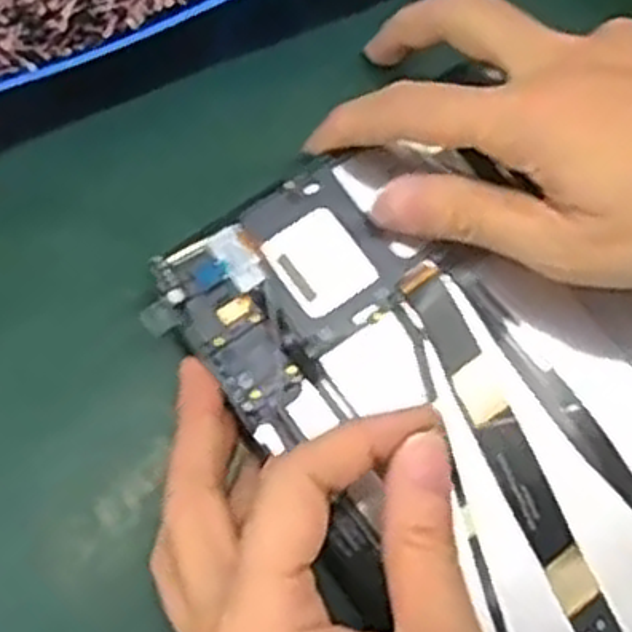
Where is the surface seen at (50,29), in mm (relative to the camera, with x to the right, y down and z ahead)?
(-95, -103, 352)

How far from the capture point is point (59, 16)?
352 mm

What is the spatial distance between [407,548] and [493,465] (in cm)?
7.0

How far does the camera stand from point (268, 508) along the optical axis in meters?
0.27

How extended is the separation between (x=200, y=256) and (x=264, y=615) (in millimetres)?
131

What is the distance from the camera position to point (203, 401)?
1.093 ft

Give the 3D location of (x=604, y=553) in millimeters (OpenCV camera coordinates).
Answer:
(90, 74, 341)

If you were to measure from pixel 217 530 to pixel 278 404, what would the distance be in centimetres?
5.0

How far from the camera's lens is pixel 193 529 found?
30.5cm

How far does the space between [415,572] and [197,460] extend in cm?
7.8

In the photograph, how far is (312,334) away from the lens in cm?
34.4

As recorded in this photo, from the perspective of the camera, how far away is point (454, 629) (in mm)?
270

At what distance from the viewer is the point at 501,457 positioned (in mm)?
341

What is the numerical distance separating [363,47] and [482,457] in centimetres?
16.6

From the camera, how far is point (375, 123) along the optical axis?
13.66 inches

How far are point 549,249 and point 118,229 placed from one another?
16.1 cm

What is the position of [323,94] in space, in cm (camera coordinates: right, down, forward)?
(0.3, -8.8, 40.1)

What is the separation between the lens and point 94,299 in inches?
14.94
